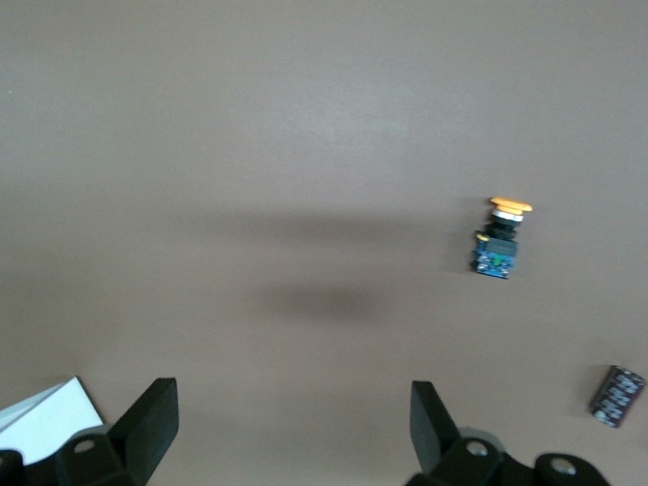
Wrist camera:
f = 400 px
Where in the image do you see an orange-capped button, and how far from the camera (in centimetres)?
(499, 239), 41.0 cm

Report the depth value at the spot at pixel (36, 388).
Roughly 50.3 cm

